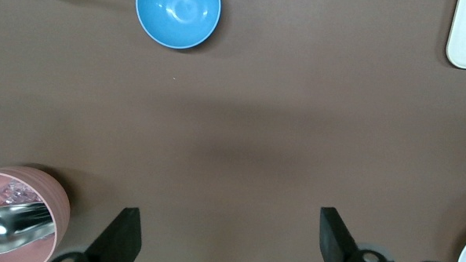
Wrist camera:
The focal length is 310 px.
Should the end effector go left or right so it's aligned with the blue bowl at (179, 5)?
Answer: left
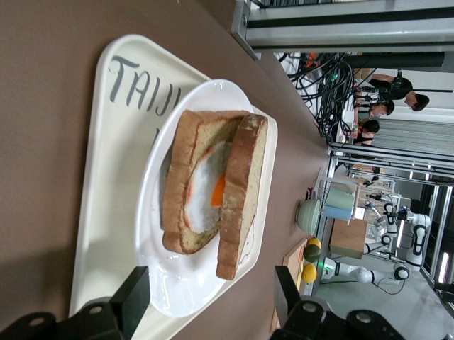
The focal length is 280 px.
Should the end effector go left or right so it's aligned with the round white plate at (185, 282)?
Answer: left
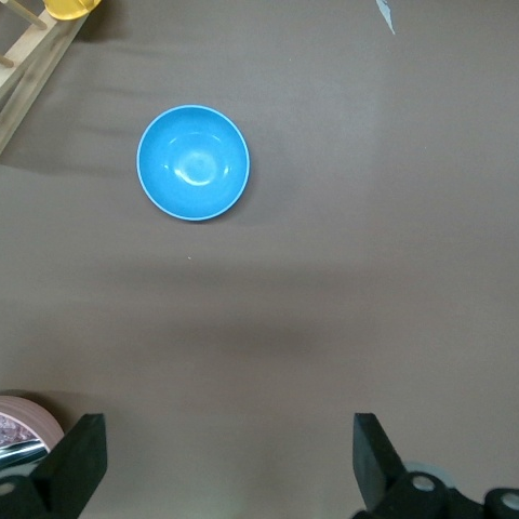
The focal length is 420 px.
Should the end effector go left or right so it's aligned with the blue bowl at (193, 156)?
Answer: left
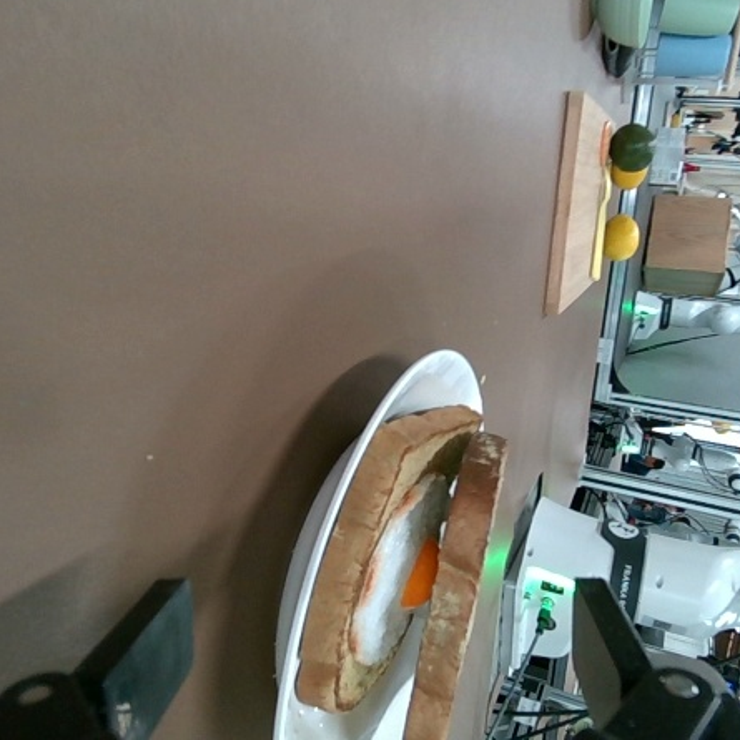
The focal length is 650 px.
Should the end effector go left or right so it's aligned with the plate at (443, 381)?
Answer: right
